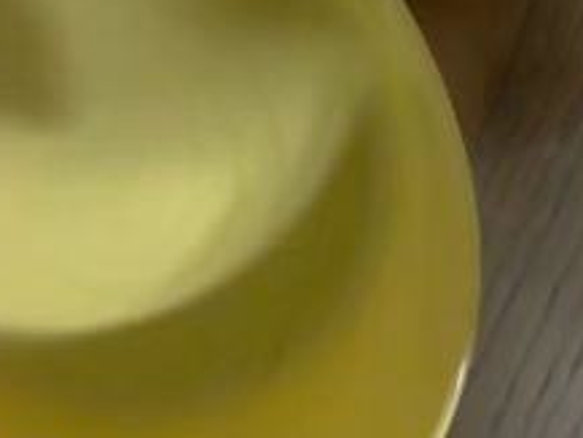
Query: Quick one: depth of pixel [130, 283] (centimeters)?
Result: Around 15.7 centimeters
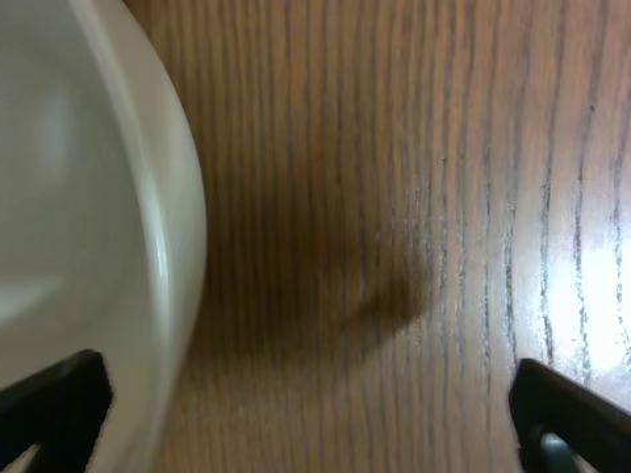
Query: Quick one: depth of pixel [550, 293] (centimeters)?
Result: Around 12.0 centimeters
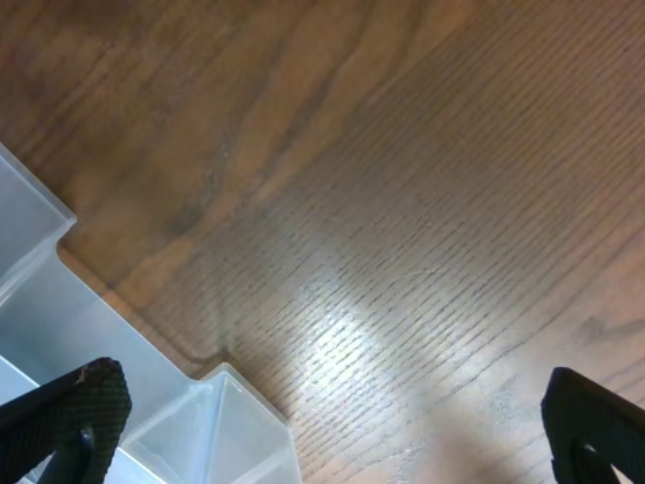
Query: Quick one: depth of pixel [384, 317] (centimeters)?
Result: Around 23.6 centimeters
